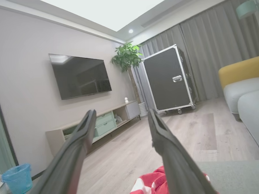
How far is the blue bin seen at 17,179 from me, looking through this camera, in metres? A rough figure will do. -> Maybe 1.16 m.
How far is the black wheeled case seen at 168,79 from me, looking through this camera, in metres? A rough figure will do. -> Maybe 2.66 m.
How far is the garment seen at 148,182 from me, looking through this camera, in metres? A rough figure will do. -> Maybe 0.32 m.
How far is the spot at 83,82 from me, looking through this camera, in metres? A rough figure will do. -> Maybe 2.31 m.
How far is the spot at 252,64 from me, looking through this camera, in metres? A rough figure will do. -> Maybe 2.22 m.
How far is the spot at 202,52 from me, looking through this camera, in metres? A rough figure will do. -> Maybe 3.32 m.
